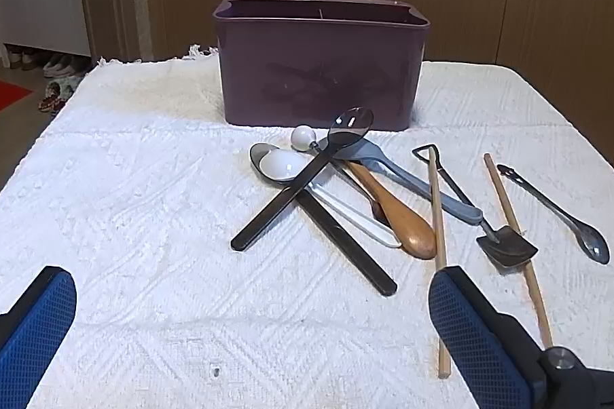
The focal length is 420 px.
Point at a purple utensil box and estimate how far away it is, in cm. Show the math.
Location: (297, 58)
Opposite edges: (219, 59), (419, 65)
Apparent span = √((419 - 219)² + (65 - 59)²) = 200 px
Actual span ≈ 17.9 cm
Depth = focal length · actual span / apparent span = 420 · 17.9 / 200 = 37.6 cm
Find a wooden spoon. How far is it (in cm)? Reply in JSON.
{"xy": [418, 239], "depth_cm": 25.7}
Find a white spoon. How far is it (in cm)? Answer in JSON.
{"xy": [279, 165], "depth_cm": 32.7}
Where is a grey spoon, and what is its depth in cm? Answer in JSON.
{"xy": [588, 236], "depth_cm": 24.3}
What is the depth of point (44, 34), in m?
1.767
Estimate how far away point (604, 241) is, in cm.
23.9
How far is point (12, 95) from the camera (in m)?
1.714
